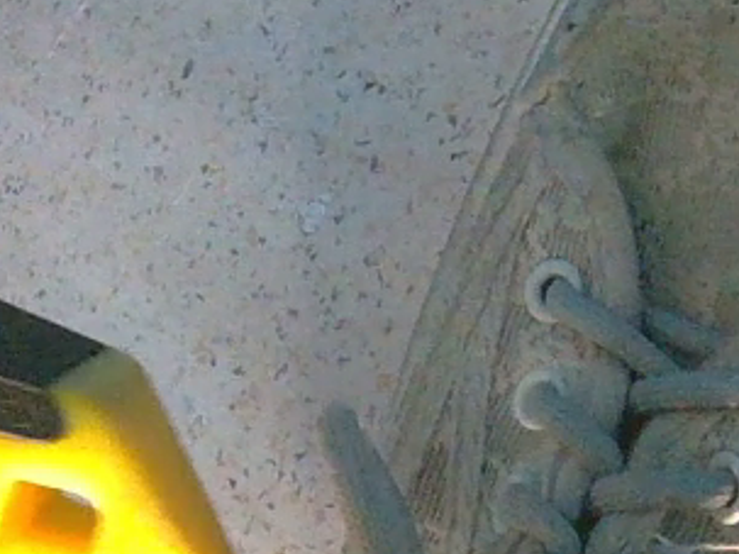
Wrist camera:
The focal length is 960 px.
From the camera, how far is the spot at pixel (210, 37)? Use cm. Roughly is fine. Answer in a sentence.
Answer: Looking through the camera, the spot at pixel (210, 37) is about 26 cm away.
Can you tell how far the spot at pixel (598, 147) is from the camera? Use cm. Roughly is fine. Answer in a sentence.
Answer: The spot at pixel (598, 147) is at a depth of 14 cm.
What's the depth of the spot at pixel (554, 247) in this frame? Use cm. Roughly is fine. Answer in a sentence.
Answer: The distance between the lens and the spot at pixel (554, 247) is 14 cm.
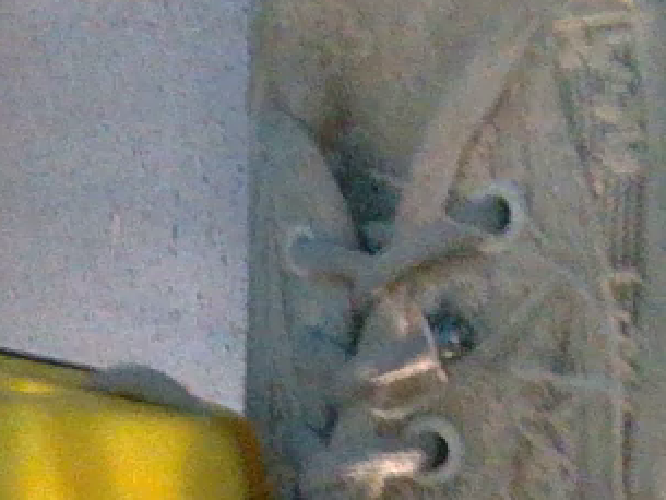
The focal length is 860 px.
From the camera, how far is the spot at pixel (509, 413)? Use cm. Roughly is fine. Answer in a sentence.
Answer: Looking through the camera, the spot at pixel (509, 413) is about 10 cm away.
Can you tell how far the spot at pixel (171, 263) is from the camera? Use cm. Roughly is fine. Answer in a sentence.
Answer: The spot at pixel (171, 263) is at a depth of 29 cm.
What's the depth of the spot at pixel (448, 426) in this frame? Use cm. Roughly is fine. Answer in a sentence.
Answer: The distance between the lens and the spot at pixel (448, 426) is 10 cm.
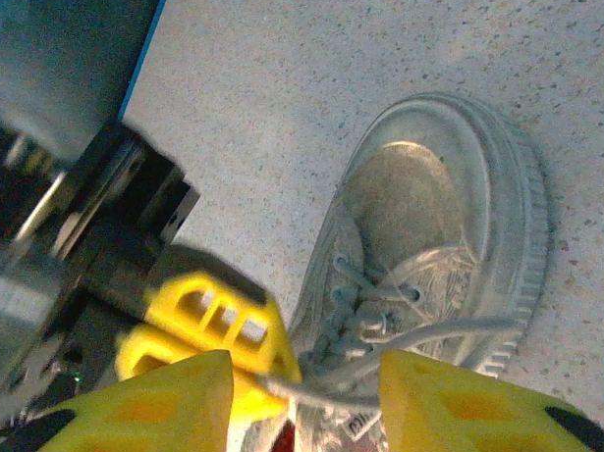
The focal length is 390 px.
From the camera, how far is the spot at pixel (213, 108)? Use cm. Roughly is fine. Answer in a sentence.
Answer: Looking through the camera, the spot at pixel (213, 108) is about 40 cm away.
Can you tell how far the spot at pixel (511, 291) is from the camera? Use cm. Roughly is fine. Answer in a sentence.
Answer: The spot at pixel (511, 291) is at a depth of 15 cm.
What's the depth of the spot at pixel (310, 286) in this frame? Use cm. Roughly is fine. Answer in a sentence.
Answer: The distance between the lens and the spot at pixel (310, 286) is 19 cm.
